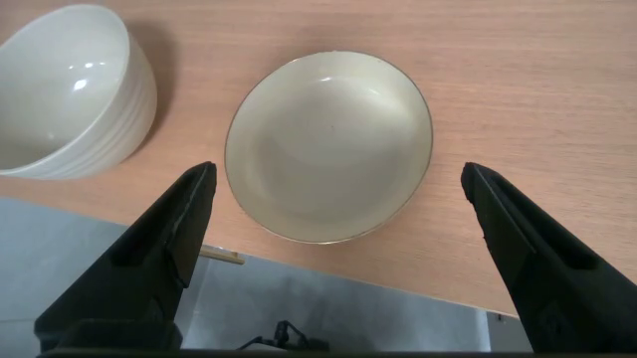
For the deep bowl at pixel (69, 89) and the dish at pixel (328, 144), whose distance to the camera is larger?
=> deep bowl
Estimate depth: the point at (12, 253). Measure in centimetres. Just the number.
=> 54.3
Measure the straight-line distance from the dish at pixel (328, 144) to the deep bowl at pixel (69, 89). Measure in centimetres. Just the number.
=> 25.2
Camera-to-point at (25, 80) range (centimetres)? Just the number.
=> 27.8
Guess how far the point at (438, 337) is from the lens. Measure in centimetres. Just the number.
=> 84.7
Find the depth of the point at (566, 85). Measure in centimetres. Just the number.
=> 21.7
